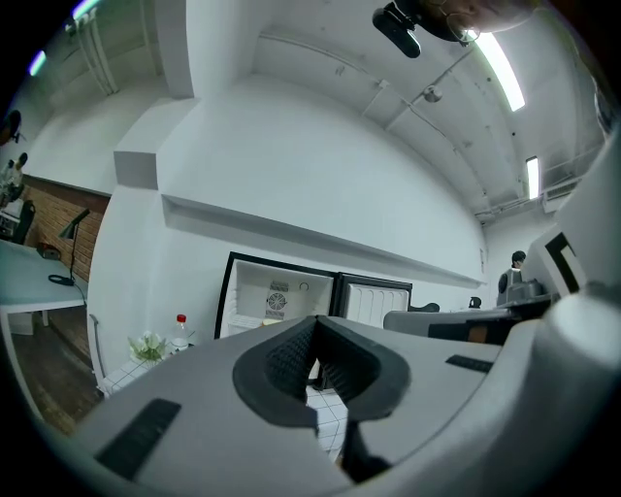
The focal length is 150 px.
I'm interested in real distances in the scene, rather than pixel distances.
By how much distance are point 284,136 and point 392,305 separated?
120.8cm

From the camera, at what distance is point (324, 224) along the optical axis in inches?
33.70

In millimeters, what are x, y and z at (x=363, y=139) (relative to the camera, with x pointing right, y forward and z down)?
(488, 1173, -1028)

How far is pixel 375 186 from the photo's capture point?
1078 mm

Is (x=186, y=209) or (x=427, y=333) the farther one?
(x=186, y=209)

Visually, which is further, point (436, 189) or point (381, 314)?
point (436, 189)

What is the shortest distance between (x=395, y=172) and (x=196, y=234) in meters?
1.720

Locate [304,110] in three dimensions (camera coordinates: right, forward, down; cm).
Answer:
(-7.0, 100.1, -119.3)

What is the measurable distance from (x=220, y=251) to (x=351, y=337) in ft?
2.914

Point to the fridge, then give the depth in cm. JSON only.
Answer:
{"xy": [276, 299], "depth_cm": 67.0}

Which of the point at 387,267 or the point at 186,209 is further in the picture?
the point at 387,267

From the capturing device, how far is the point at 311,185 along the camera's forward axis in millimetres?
875

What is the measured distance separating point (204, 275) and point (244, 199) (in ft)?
1.580

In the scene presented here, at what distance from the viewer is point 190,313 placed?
0.642 meters

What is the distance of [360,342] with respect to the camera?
68 millimetres

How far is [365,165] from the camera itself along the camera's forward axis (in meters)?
1.094

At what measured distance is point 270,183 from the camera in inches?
30.85

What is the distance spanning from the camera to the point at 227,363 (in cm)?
4.9
